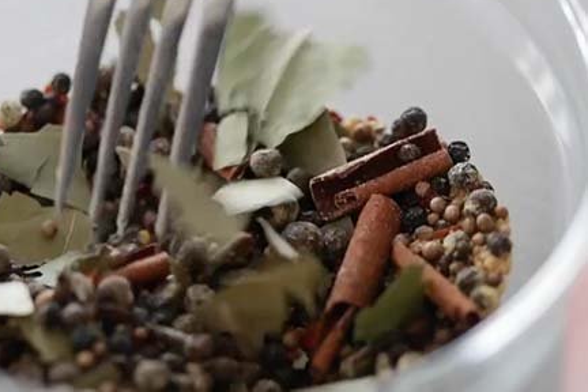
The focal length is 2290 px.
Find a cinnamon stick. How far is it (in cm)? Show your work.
Location: (379, 174)
Opposite edges: (315, 202), (445, 149)
Size in pixels = sqrt((445 - 315)^2 + (202 - 149)^2) = 140 px
Real size ≈ 2.4 cm
Depth = focal length * real size / size in pixels = 2290 * 2.4 / 140 = 39.3 cm
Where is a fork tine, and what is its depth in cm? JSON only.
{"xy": [123, 85], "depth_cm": 38.4}
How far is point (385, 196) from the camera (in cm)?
39.0
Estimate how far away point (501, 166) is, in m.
0.404
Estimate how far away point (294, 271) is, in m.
0.362
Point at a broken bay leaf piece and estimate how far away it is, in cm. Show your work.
Location: (266, 300)
Opposite edges: (208, 327), (324, 268)
Size in pixels = sqrt((324 - 208)^2 + (327 - 268)^2) = 130 px
Real size ≈ 2.0 cm
Depth = focal length * real size / size in pixels = 2290 * 2.0 / 130 = 35.2 cm
